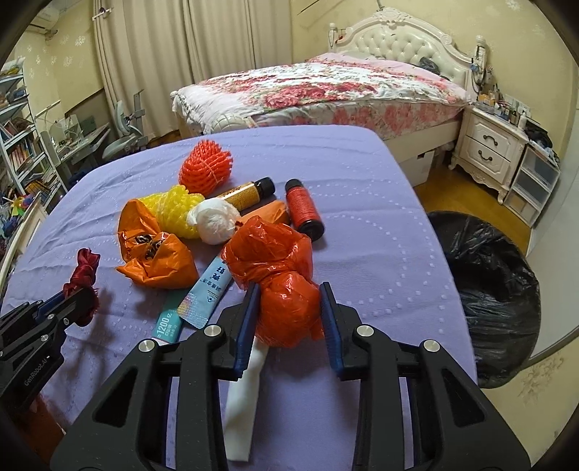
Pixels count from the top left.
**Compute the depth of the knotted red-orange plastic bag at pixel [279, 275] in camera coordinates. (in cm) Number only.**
11.4

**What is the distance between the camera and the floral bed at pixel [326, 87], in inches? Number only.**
25.5

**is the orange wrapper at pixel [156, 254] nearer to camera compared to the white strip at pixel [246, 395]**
no

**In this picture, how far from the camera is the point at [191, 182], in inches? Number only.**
8.7

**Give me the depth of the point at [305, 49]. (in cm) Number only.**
240.4

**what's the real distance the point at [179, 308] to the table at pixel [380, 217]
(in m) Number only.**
0.188

